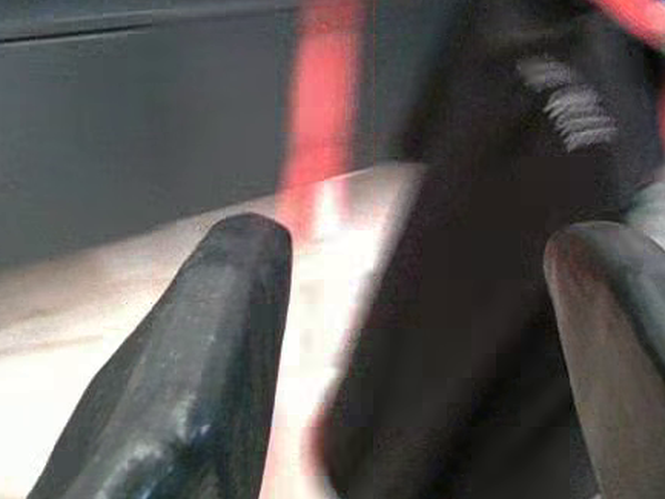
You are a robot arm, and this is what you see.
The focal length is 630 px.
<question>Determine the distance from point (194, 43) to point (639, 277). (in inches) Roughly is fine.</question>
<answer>about 33in</answer>
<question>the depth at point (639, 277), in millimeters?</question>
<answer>about 73mm</answer>
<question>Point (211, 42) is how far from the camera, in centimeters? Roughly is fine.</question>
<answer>about 84cm</answer>
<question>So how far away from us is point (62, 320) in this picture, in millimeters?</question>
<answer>about 1031mm</answer>
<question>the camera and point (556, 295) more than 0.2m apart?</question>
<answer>nope</answer>
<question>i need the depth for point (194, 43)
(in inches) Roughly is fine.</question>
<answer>about 33in</answer>
